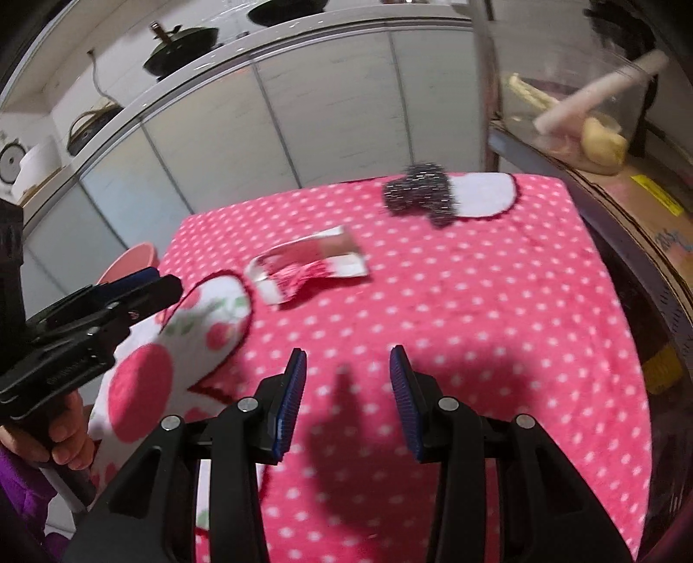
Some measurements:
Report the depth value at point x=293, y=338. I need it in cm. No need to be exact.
19

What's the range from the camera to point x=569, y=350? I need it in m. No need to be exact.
0.13

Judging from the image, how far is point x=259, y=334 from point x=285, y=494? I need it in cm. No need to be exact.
12

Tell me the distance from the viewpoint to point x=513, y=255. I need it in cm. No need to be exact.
19

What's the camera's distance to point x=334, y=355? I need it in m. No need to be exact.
0.18

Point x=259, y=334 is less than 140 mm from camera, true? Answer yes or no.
no

